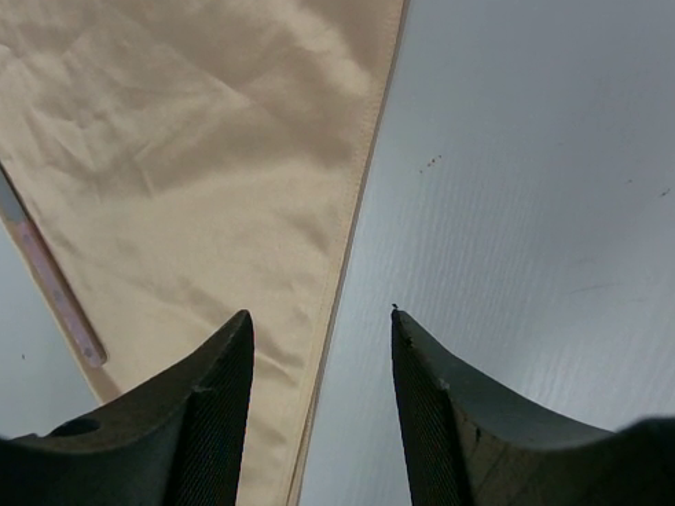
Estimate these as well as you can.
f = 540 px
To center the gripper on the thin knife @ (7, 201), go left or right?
Looks like left.

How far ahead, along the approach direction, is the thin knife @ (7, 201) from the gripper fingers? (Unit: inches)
7.7 inches along the approach axis.

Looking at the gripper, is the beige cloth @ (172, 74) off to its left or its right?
Should be left.

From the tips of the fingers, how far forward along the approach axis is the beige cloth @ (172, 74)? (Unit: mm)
203 millimeters forward.

